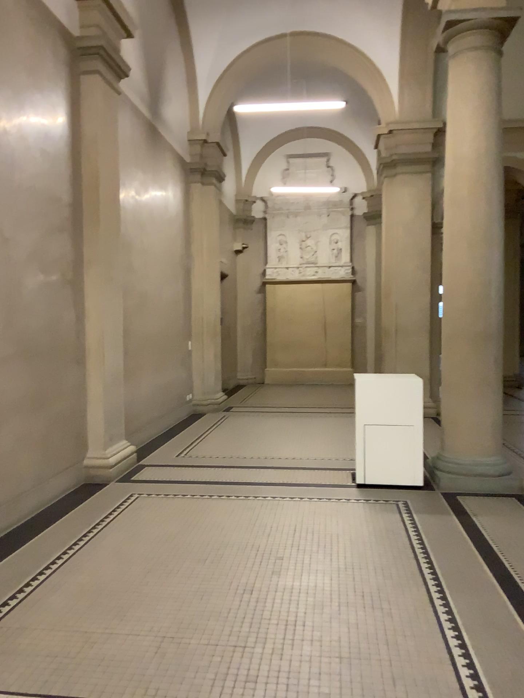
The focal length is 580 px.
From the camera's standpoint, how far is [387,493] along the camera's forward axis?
5.00 meters

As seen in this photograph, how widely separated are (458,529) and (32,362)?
11.4ft

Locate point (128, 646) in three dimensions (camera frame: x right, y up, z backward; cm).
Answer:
(-63, -140, -270)

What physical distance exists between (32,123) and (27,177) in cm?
45

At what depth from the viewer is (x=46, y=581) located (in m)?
3.38

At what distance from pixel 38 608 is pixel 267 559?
1361 mm

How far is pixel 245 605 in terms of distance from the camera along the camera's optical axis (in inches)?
121

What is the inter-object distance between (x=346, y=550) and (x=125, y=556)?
56.4 inches

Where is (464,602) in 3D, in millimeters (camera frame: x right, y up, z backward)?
(1061, -1352, -3055)

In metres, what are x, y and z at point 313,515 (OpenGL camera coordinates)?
(0.39, -1.31, -4.49)

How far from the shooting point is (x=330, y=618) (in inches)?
115

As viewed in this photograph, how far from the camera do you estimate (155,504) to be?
187 inches

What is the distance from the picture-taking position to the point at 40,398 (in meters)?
4.75

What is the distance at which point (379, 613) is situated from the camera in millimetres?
2967

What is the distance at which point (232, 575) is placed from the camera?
3.43m

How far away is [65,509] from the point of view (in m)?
4.64
